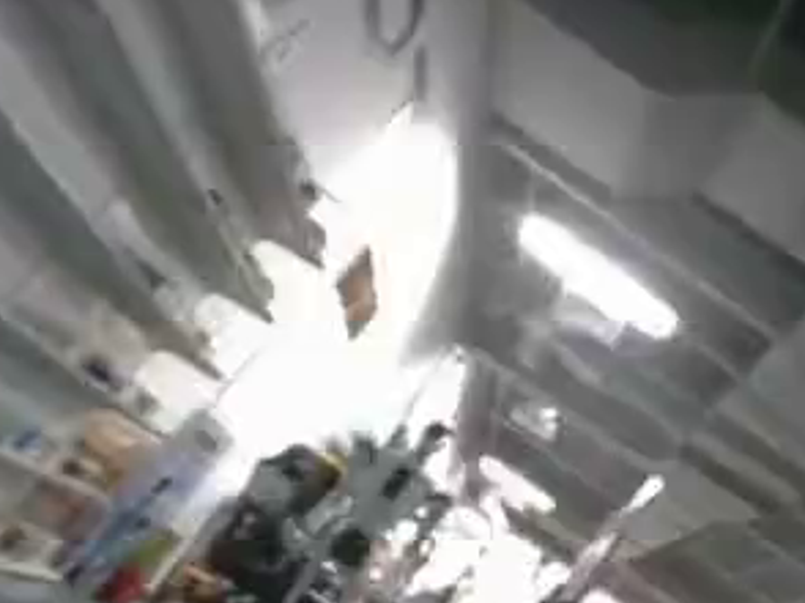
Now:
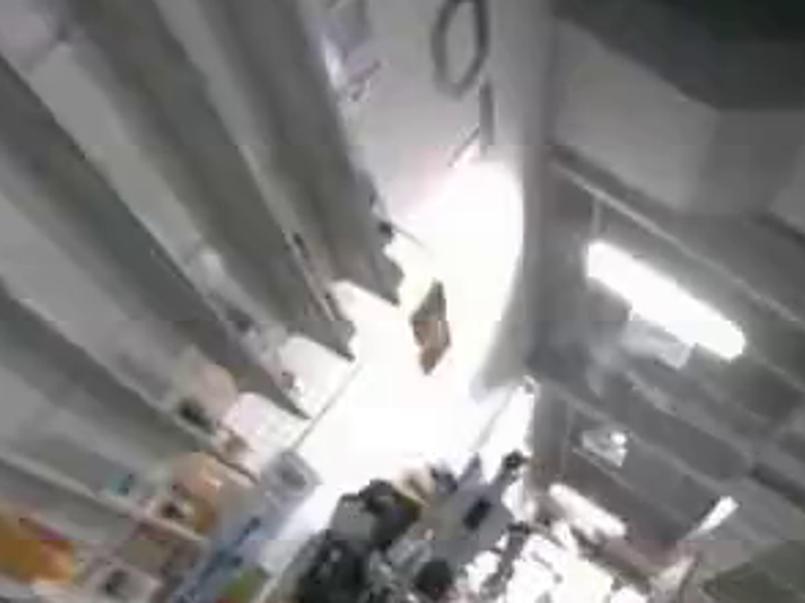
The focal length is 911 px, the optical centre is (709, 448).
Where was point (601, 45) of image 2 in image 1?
[540, 16]
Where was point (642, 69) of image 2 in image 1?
[581, 44]
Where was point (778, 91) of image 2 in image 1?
[717, 75]
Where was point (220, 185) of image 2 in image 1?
[133, 136]
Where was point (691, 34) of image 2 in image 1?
[632, 11]
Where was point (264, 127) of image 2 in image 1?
[182, 80]
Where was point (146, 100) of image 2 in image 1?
[54, 44]
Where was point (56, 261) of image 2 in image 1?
out of view
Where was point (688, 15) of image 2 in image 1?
out of view
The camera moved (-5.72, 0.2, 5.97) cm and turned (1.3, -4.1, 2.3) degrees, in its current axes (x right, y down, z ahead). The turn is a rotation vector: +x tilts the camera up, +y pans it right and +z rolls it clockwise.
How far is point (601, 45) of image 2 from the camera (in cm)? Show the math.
Same point in image 1: (540, 16)
Lens distortion: small
With the camera's turn undone = (540, 16) rotated by (-1.3, 4.1, -2.3) degrees = (592, 51)
Disparity in x = 592 − 601 = -9 px, too small to triangulate
Depth by eye ≈ 485.5 cm
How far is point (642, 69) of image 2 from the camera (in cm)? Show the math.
Same point in image 1: (581, 44)
Lens distortion: small
With the camera's turn undone = (581, 44) rotated by (-1.3, 4.1, -2.3) degrees = (632, 76)
Disparity in x = 632 − 642 = -10 px
Pixels from centre = 632 − 709 = -77 px
Depth = (focal length × move right − pixels from centre × move ahead) ÷ disparity = (911 × (-5.72) − (-77) × 5.97) ÷ (-10) = (-5210.92 − (-459.69)) ÷ (-10) = -4751.23 ÷ (-10) = 475.1 cm
